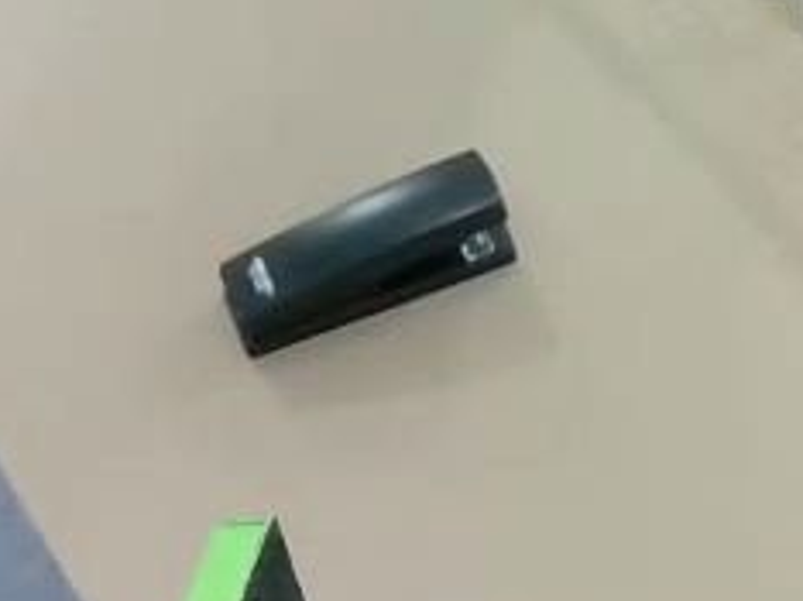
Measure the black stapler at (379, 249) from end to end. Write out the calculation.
Actual size ≈ 11.4 cm
Opposite edges: (231, 309), (502, 200)
Size in the image = √((502 − 231)² + (309 − 200)²) = 292 px
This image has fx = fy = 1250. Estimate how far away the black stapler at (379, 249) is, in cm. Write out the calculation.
Depth = focal length × actual size / size in the image = 1250 × 11.4 / 292 = 48.8 cm
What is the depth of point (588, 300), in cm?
52.2
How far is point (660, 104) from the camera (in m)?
0.577
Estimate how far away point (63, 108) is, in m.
0.545
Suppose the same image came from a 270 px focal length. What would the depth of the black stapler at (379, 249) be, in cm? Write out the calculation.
Depth = focal length × actual size / size in the image = 270 × 11.4 / 292 = 10.5 cm
